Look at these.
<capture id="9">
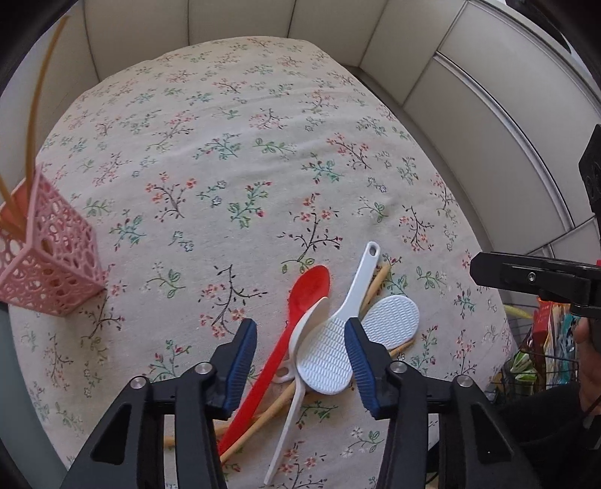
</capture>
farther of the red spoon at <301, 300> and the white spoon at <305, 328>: The red spoon.
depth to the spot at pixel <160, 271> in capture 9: 0.165 m.
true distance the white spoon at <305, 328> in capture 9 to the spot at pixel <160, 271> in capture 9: 0.125 m.
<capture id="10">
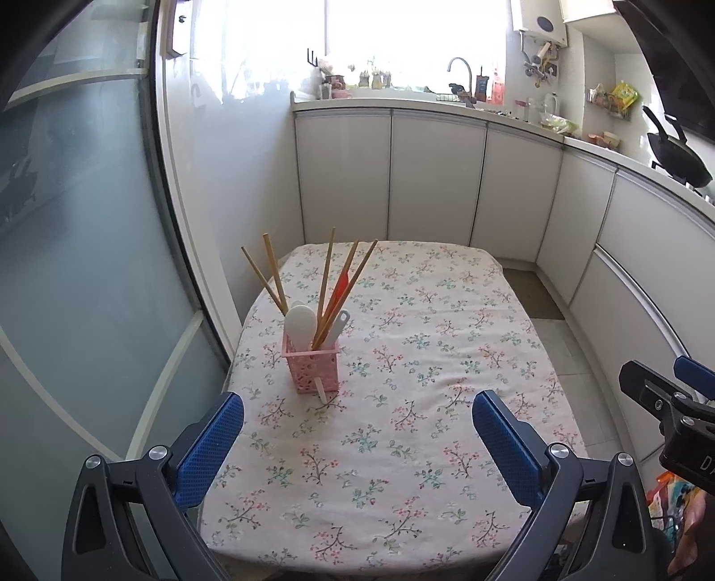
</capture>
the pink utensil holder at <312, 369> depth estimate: 0.387 m.
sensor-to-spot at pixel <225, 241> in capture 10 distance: 0.622 m.
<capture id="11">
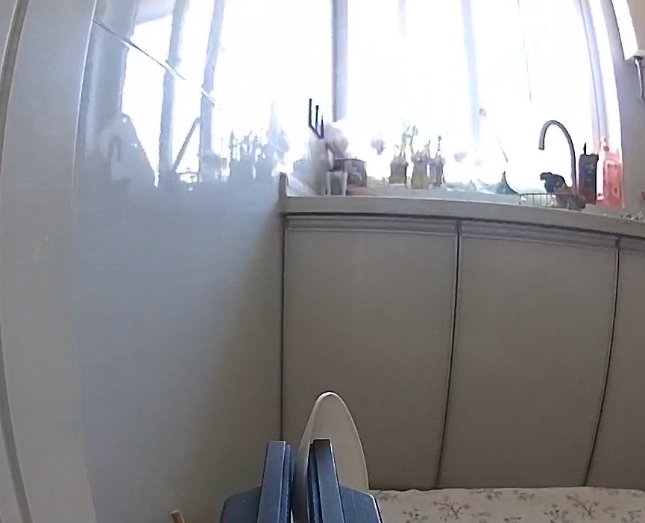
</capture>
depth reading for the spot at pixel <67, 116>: 0.215 m.
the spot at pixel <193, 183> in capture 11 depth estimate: 0.641 m.
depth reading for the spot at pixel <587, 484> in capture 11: 0.942 m.
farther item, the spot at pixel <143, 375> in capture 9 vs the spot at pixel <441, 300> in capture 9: The spot at pixel <441, 300> in capture 9.
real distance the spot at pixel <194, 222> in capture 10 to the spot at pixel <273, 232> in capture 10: 0.629 m.
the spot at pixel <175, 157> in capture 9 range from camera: 0.201 m.
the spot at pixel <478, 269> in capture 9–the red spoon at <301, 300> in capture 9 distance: 0.126 m.
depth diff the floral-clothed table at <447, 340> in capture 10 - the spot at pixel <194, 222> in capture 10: 0.186 m.
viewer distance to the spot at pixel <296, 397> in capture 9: 0.145 m.
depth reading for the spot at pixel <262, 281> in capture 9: 0.181 m.
